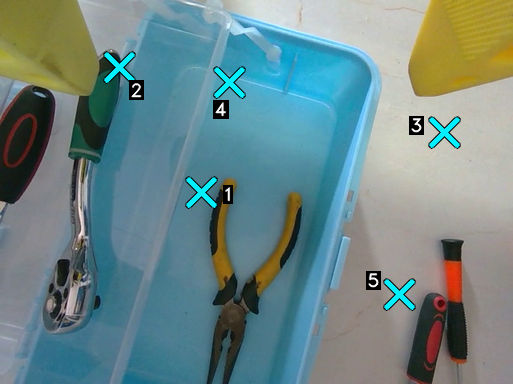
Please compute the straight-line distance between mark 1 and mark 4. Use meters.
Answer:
~0.096 meters
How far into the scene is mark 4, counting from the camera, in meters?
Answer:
~0.264 meters
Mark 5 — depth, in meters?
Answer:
~0.253 meters
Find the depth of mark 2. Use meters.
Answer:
~0.179 meters
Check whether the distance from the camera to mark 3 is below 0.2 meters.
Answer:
Nope
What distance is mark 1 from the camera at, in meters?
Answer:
~0.253 meters
